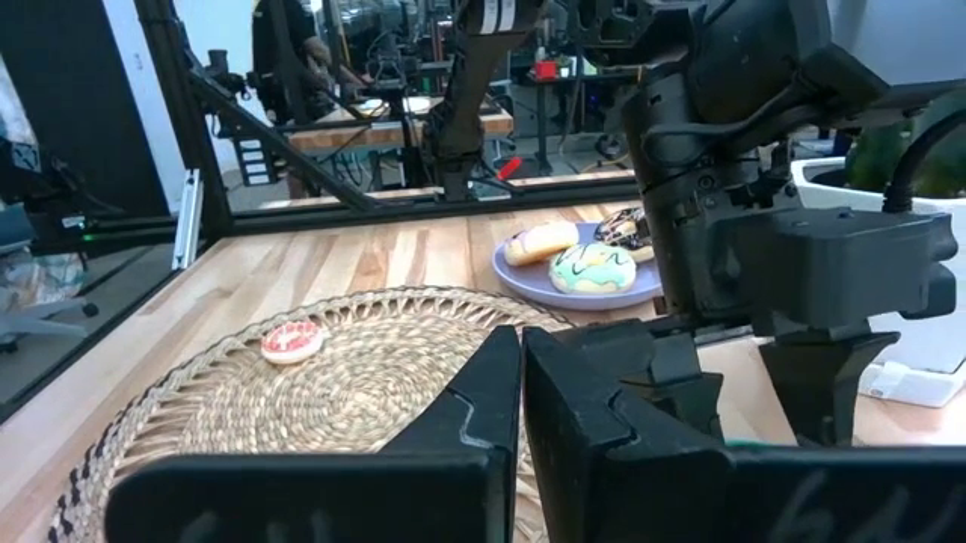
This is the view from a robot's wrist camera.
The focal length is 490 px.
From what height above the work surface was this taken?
23.0 centimeters
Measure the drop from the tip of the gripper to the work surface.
16.8 centimeters
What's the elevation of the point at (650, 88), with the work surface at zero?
20.9 centimeters
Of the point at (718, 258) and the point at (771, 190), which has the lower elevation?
the point at (718, 258)
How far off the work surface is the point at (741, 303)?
12.4 centimeters
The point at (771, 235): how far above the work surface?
16.0 centimeters
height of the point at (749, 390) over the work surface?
0.0 centimeters
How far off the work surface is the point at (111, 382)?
0.0 centimeters
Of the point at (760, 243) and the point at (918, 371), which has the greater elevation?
the point at (760, 243)
